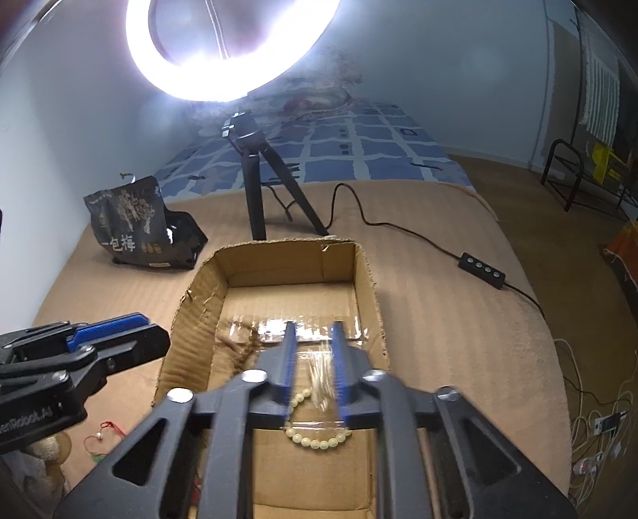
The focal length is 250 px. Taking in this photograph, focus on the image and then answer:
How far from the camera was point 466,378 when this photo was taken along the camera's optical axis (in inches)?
7.29

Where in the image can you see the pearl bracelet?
(318, 444)

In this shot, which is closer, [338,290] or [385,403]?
[385,403]

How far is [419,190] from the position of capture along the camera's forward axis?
0.415 m

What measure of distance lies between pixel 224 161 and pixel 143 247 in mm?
422

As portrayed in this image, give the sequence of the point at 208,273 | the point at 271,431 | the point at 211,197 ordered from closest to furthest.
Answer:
the point at 271,431
the point at 208,273
the point at 211,197

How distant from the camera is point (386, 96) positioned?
114.0 cm

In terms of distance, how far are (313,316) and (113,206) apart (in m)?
0.349

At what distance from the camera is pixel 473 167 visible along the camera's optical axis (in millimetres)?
1201

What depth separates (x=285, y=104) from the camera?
827 mm

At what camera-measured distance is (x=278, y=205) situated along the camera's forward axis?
418mm

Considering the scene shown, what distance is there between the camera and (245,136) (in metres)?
0.230

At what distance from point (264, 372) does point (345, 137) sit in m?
0.759

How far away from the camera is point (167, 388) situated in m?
0.158

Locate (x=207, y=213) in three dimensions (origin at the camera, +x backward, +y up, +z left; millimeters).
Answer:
(-429, 98, 202)

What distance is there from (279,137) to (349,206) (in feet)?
1.700

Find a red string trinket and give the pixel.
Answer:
(105, 433)

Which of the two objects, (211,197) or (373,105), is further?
(373,105)

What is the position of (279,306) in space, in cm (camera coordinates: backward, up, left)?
(-26.5, -4.4, 3.7)
